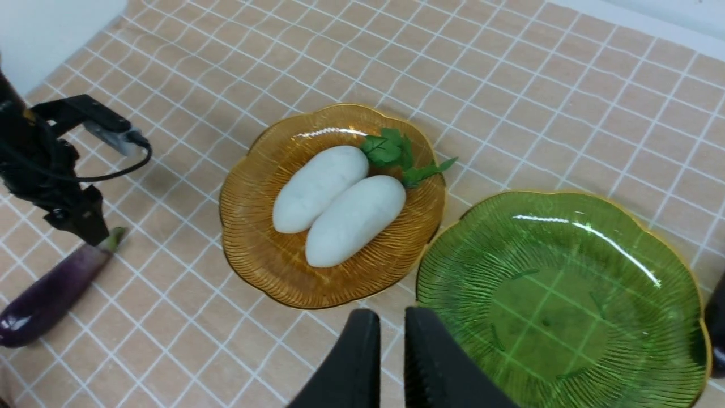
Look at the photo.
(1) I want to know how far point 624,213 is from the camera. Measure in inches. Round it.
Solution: It's about 18 inches away.
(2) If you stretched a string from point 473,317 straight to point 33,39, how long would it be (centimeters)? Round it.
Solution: My estimate is 66 centimeters.
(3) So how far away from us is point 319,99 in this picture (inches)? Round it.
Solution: It's about 23 inches away.
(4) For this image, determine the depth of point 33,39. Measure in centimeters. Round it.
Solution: The depth is 67 centimeters.
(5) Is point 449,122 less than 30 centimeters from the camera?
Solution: Nope.
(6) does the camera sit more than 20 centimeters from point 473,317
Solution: Yep.
